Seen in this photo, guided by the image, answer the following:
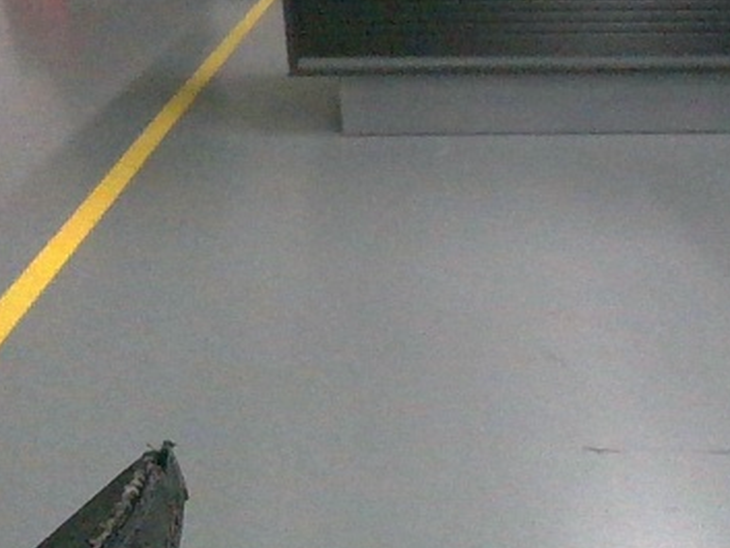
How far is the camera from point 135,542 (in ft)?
0.288

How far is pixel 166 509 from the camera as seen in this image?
0.097 meters

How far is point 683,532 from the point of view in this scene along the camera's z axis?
2.661 ft

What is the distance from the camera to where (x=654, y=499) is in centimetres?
85.3

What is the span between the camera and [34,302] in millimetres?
1308

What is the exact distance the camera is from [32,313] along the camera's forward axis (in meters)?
1.283

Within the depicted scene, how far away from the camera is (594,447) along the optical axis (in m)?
0.926

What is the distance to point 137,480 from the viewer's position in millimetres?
92
